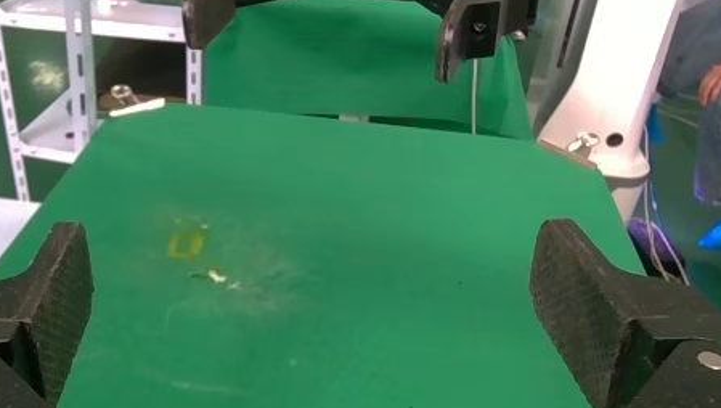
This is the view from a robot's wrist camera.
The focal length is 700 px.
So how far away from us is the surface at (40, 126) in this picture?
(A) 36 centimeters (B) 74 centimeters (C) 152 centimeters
(C) 152 centimeters
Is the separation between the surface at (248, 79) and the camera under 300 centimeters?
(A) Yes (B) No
(A) Yes
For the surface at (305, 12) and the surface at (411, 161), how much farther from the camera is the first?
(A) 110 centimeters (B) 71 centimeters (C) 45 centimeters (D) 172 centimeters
(C) 45 centimeters
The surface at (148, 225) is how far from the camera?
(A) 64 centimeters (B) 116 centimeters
(A) 64 centimeters
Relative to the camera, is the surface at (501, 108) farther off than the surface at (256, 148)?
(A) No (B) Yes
(B) Yes
